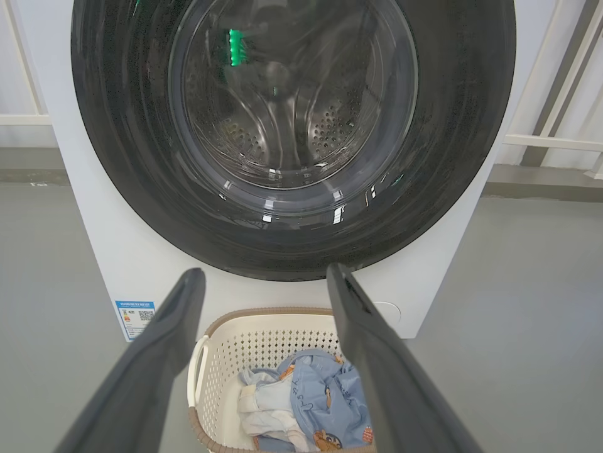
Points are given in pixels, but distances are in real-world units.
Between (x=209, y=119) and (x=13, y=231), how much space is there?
33.77 inches

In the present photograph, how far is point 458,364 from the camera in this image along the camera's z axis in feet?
2.06

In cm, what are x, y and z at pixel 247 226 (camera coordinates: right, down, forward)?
(-7.5, 0.0, 43.0)

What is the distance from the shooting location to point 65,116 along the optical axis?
343mm

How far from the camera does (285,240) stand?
1.446 feet

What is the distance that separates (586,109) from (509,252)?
2.785 ft

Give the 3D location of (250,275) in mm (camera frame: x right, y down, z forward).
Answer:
(-76, 72, 460)

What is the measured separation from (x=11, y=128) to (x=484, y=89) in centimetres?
158.1

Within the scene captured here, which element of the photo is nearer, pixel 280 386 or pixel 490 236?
pixel 280 386

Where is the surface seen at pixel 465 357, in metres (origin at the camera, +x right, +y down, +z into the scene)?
(0.322, 0.259, 0.644)

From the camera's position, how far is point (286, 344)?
0.56 meters

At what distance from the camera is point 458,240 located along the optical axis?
0.52 m

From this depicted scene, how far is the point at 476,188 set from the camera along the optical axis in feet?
1.54

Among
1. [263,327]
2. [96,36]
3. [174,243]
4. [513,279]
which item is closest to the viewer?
[96,36]

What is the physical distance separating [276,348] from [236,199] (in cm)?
28.5

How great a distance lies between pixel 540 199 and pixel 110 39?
5.212ft

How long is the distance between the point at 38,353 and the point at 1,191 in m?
0.85

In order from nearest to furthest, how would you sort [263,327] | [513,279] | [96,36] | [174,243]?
[96,36]
[174,243]
[263,327]
[513,279]

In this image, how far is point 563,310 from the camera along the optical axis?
0.79m

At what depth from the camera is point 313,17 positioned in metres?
0.35

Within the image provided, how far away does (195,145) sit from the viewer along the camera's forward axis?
398 millimetres

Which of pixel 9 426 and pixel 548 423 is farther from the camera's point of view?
pixel 548 423

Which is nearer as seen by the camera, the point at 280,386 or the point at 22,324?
the point at 280,386
